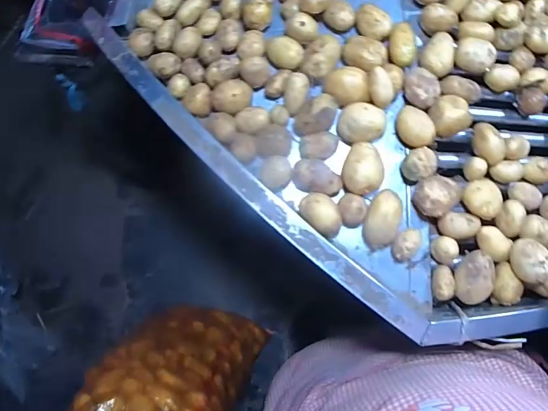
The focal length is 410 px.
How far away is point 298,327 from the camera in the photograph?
45.73 inches

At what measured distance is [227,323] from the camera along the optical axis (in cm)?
100.3

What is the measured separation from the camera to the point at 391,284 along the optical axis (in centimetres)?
43.3

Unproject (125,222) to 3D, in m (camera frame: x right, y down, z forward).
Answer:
(-0.451, 0.051, 1.154)

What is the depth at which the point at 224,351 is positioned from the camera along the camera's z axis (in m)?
0.881

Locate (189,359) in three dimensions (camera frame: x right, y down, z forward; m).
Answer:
(-0.187, 0.296, 0.765)

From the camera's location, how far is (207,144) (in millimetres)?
415

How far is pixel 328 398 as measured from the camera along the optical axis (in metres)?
0.442

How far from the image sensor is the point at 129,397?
1.904 feet

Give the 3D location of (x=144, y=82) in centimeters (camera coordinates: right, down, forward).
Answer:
(-15.4, -13.0, 42.9)

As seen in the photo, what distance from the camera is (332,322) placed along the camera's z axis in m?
1.136

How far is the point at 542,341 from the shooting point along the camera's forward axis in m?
1.050
